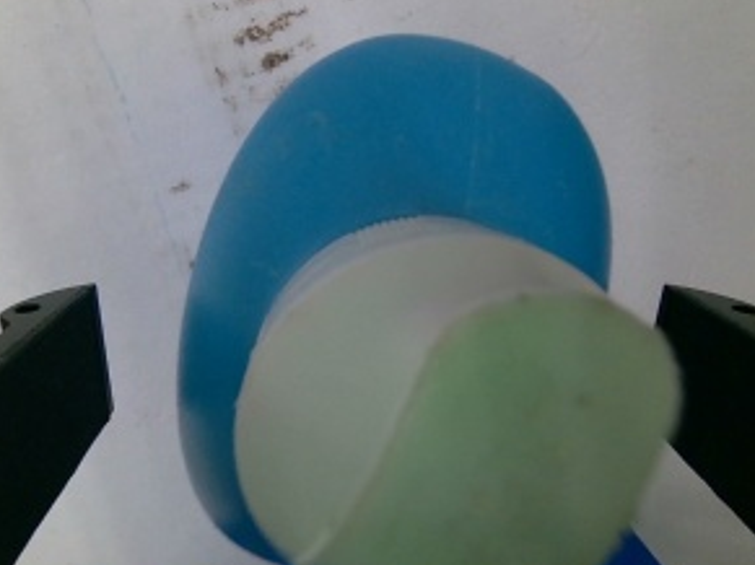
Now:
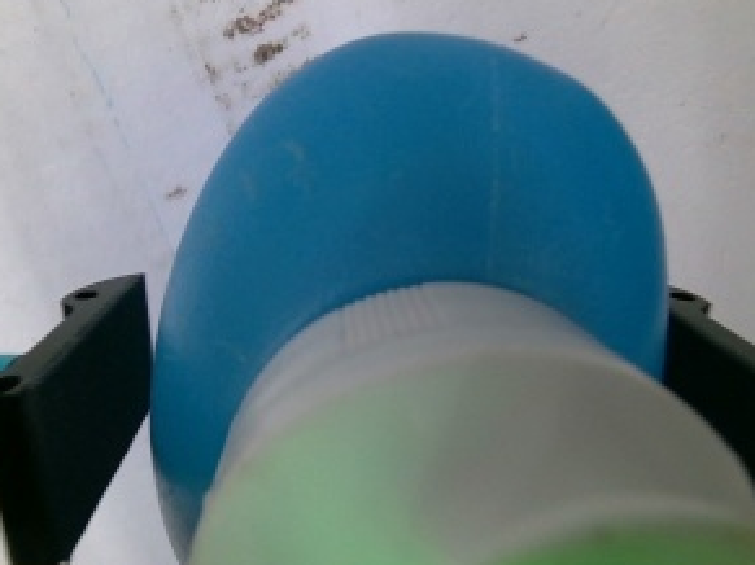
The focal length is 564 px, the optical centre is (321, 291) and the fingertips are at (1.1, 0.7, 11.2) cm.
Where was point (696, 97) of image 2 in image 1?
[667, 123]
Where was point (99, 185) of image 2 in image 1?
[109, 175]
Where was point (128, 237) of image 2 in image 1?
[132, 226]
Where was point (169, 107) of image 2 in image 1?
[179, 106]
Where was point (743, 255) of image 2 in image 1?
[707, 271]
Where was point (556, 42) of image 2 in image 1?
[542, 66]
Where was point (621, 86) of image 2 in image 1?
[598, 110]
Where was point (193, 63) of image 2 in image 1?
[204, 66]
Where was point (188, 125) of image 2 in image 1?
[195, 124]
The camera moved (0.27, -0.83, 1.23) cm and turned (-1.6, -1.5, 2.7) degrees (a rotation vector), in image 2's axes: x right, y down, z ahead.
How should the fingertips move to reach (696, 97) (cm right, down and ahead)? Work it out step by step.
Same point in image 1: (667, 123)
Lens distortion: small
With the camera's turn undone = (667, 123) rotated by (1.6, 1.5, -2.7) degrees = (682, 86)
Disparity in x = 682 - 696 = -14 px
Pixels from centre = 682 - 321 = 361 px
Depth = (focal length × move right - pixels from centre × move ahead) / disparity = (564 × 0.27 - 361 × 1.23) / (-14) = (152.28 - 444.03) / (-14) = -291.75 / (-14) = 20.8 cm
Right of the camera ≈ 14.0 cm
Down from the camera ≈ -7.3 cm
From the fingertips = (right, down, depth) - fingertips = (14.0, -7.3, 20.8) - (1.1, 0.7, 11.2) = (12.9, -8.0, 9.6) cm
If I closed now, would that point be between the fingertips? no
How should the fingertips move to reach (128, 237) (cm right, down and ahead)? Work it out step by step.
Same point in image 1: (132, 226)
Lens distortion: small
With the camera's turn undone = (132, 226) rotated by (1.6, 1.5, -2.7) degrees = (144, 219)
Disparity in y = 219 - 237 = -18 px
Pixels from centre = 219 - 291 = -72 px
Depth = (focal length × move down - pixels from centre × move ahead) / disparity = (564 × (-0.83) - (-72) × 1.23) / (-18) = (-468.12 - (-88.56)) / (-18) = -379.56 / (-18) = 21.1 cm
Right of the camera = (x - centre x) × depth / focal length = (128 - 321) × 21.1 / 564 = -7.2 cm
Down from the camera = (y - centre y) × depth / focal length = (237 - 291) × 21.1 / 564 = -2.0 cm
From the fingertips = (right, down, depth) - fingertips = (-7.2, -2.0, 21.1) - (1.1, 0.7, 11.2) = (-8.3, -2.7, 9.9) cm
If I closed now, would that point be between the fingertips? no
